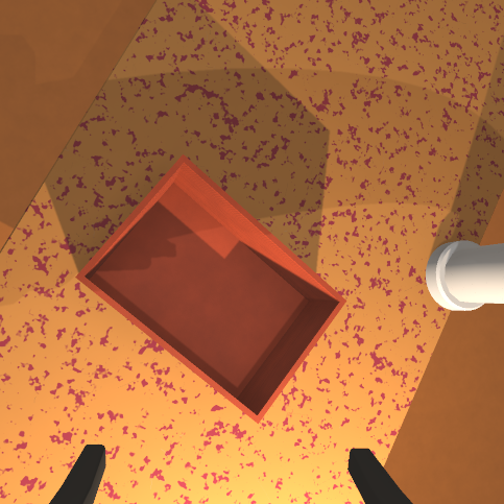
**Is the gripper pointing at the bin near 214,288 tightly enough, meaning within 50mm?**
yes

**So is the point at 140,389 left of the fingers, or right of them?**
Left for the point at 140,389.

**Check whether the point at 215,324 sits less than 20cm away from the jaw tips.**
no

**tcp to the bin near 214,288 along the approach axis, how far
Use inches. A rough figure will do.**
13in.

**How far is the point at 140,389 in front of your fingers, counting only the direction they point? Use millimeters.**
Around 275mm forward.

